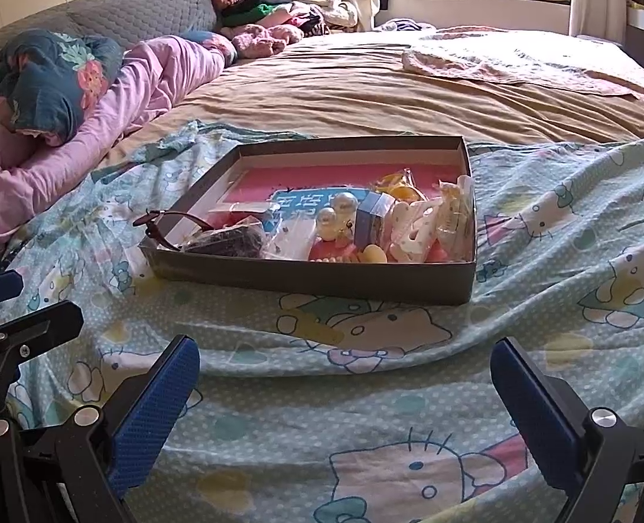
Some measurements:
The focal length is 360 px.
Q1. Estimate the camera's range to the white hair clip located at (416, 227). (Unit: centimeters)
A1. 28.5cm from the camera.

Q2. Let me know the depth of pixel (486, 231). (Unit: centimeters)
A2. Somewhere near 30.5cm.

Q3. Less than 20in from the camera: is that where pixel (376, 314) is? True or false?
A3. true

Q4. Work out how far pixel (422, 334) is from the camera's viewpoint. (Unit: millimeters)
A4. Roughly 240mm from the viewpoint.

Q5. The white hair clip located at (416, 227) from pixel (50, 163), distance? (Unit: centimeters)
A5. About 69.1cm, straight-line.

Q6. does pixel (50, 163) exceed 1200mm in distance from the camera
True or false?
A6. false

